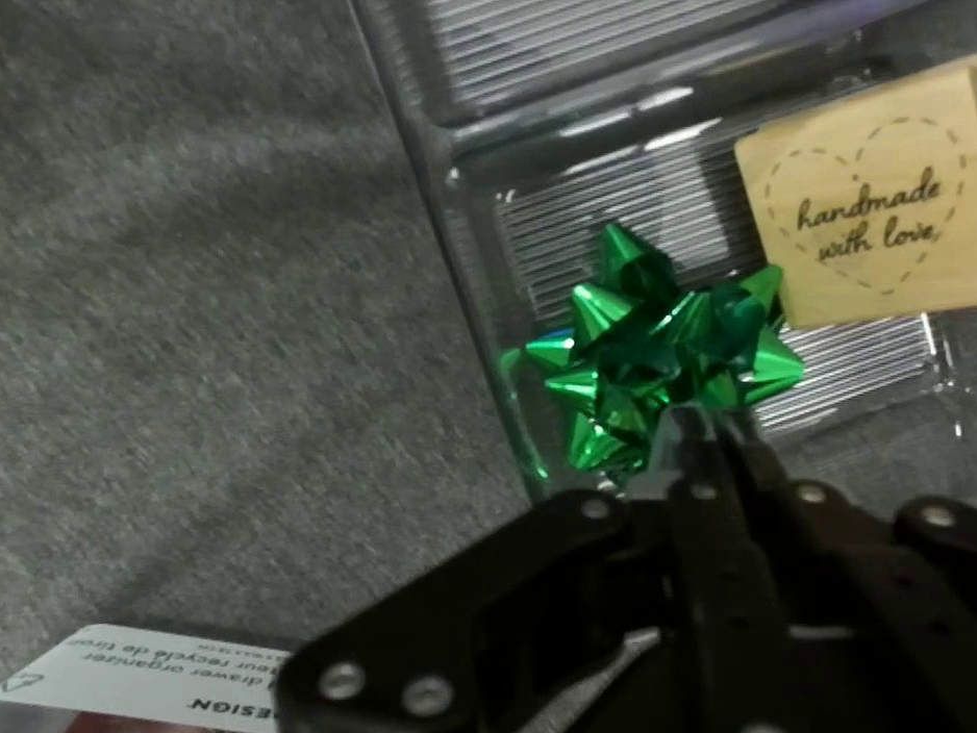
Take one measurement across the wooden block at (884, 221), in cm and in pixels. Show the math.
Actual size ~ 5.1 cm
Edge pixels: (857, 94), (905, 315)
Size in the image = sqrt((905 - 857)**2 + (315 - 94)**2) = 226 px
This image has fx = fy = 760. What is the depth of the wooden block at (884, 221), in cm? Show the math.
Depth = focal length * actual size / size in the image = 760 * 5.1 / 226 = 17.2 cm
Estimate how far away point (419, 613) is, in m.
0.095
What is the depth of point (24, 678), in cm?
17.5
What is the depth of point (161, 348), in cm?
20.1
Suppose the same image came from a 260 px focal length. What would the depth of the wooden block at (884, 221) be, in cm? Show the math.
Depth = focal length * actual size / size in the image = 260 * 5.1 / 226 = 5.9 cm
